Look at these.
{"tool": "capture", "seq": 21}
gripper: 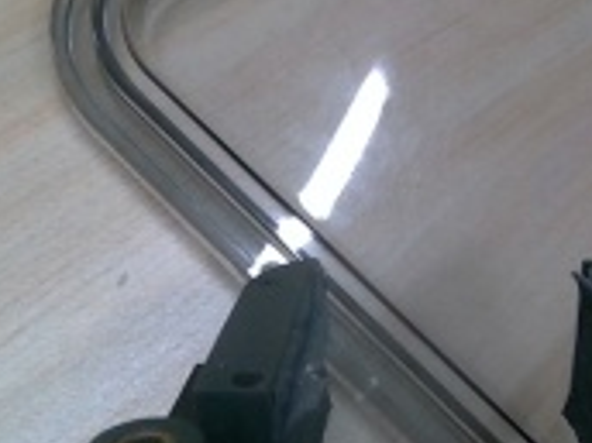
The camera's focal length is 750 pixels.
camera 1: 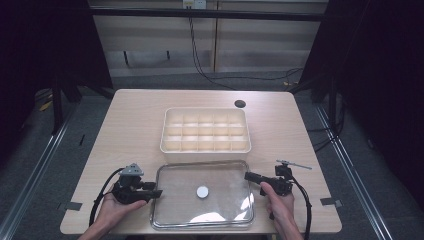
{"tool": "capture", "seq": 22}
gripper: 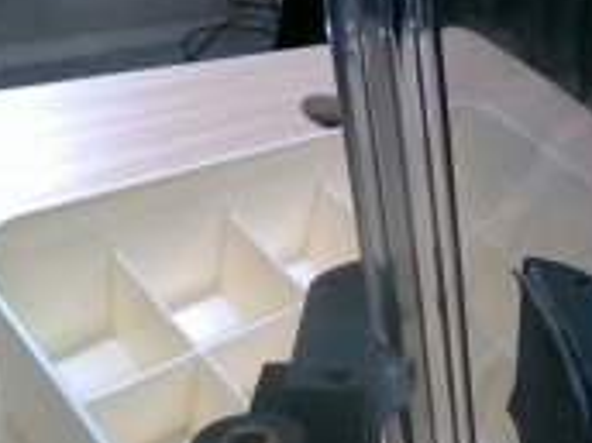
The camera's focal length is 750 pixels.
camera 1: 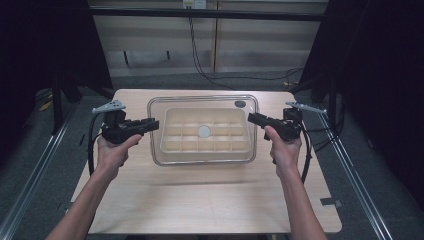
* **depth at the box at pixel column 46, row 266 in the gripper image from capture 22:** 29.6 centimetres
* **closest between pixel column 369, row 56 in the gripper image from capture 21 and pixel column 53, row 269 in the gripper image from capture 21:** Pixel column 53, row 269 in the gripper image from capture 21
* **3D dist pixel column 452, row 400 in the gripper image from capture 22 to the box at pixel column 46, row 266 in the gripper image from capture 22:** 23.7 centimetres
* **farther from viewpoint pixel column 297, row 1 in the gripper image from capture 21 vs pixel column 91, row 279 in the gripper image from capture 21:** Pixel column 297, row 1 in the gripper image from capture 21
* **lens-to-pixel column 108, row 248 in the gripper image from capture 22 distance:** 31.1 centimetres
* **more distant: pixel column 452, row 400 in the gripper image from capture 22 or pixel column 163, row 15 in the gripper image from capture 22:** Pixel column 163, row 15 in the gripper image from capture 22
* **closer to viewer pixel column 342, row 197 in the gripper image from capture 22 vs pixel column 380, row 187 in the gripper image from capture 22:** Pixel column 380, row 187 in the gripper image from capture 22
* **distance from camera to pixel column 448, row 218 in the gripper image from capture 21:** 13.0 centimetres
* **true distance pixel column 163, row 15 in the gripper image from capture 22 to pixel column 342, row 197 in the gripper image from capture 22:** 160.6 centimetres
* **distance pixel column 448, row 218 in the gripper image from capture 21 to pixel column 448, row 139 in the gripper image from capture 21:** 1.7 centimetres
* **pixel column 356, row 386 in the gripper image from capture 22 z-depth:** 7.7 centimetres
